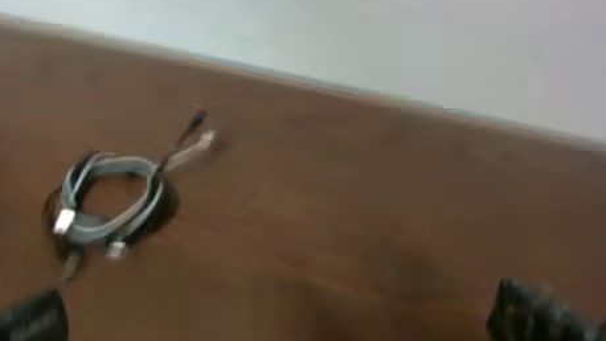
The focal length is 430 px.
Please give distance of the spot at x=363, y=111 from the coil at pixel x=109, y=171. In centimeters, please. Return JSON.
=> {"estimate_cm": 35.1}
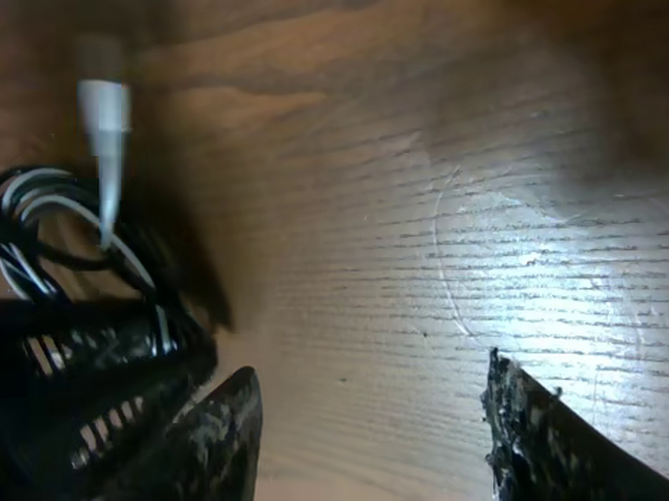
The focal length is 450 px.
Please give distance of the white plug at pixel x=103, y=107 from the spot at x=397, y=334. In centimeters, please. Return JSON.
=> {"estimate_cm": 15.0}
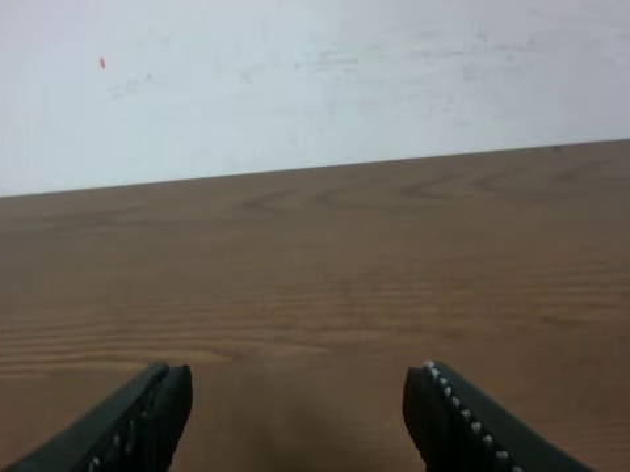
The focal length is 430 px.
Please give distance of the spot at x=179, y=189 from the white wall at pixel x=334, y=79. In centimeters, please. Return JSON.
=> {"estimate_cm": 25.3}
